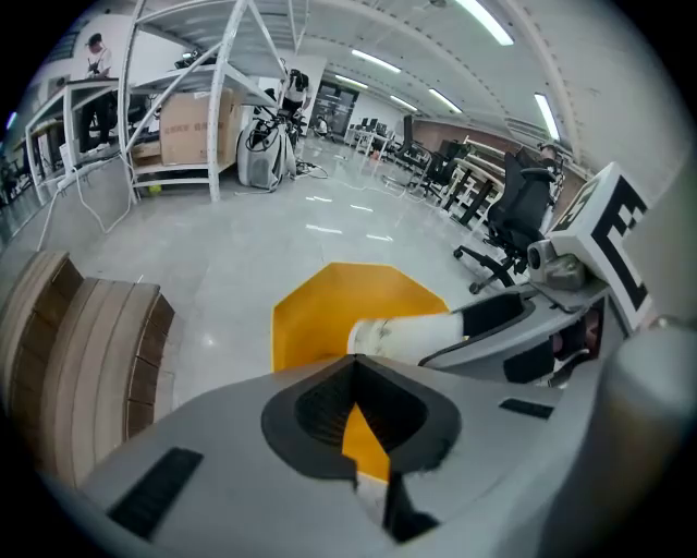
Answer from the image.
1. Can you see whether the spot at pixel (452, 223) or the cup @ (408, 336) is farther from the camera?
The spot at pixel (452, 223).
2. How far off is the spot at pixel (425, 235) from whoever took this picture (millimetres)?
1191 mm.
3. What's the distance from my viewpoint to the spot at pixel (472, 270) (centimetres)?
108.3 cm.
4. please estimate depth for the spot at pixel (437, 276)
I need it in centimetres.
83.8 cm.
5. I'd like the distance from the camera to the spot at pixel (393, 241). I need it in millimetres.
933 mm.
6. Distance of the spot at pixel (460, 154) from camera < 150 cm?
No.
